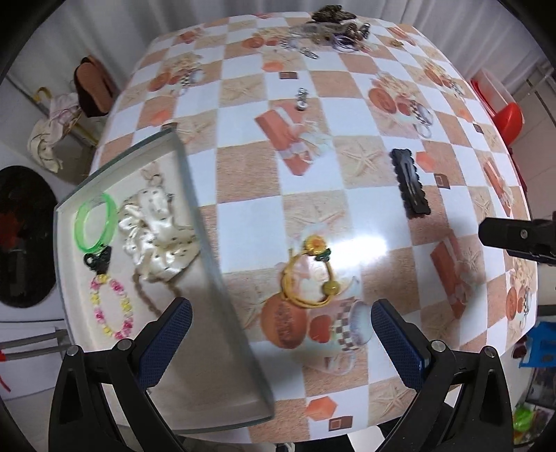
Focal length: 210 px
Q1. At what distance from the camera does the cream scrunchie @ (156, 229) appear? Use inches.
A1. 5.5 inches

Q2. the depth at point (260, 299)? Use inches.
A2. 7.3 inches

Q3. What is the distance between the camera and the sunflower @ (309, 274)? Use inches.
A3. 7.4 inches

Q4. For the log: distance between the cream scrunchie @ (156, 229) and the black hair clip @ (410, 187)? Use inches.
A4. 9.6 inches

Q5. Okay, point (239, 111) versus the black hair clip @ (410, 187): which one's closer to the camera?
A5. the black hair clip @ (410, 187)

